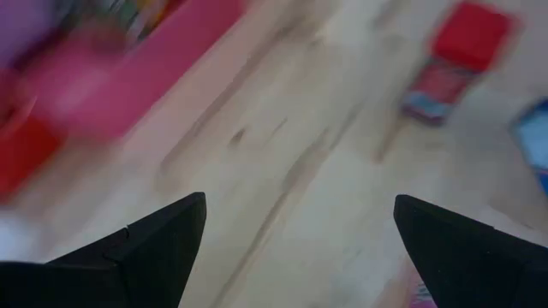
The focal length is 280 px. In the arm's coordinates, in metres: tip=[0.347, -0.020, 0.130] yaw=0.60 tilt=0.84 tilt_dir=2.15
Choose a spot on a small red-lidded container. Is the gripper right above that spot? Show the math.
Small red-lidded container: at (471, 38)
Going straight down, the gripper lands at: (286, 255)
Error right in the image ≈ 0.131 m
Error up in the image ≈ 0.135 m
Image right, in the arm's axes = (cos(yaw), sin(yaw)) = (cos(0.60), sin(0.60)) = (0.825, 0.565)
Image up, in the arm's axes = (-sin(yaw), cos(yaw)) = (-0.565, 0.825)
Move = error right · image right + error up · image up = 0.131 · (0.825, 0.565) + 0.135 · (-0.565, 0.825) = (0.032, 0.185) m
Target = tip + move = (0.347, -0.020) + (0.032, 0.185) = (0.379, 0.165) m
Distance to move = √(0.032² + 0.185²) = 0.188 m
Lined up (within 0.02 m)? 0.188 ≥ 0.02, so no
